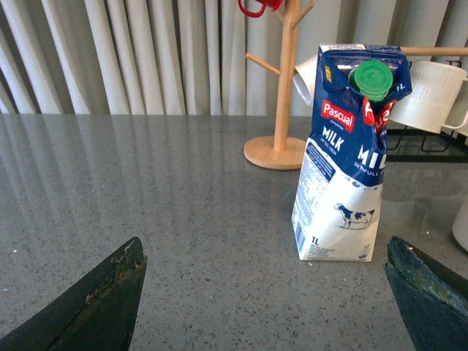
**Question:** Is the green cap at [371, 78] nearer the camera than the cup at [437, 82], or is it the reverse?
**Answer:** the green cap

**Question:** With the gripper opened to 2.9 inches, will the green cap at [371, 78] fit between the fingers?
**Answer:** yep

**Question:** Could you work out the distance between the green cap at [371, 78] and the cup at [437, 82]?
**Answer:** 0.296 metres

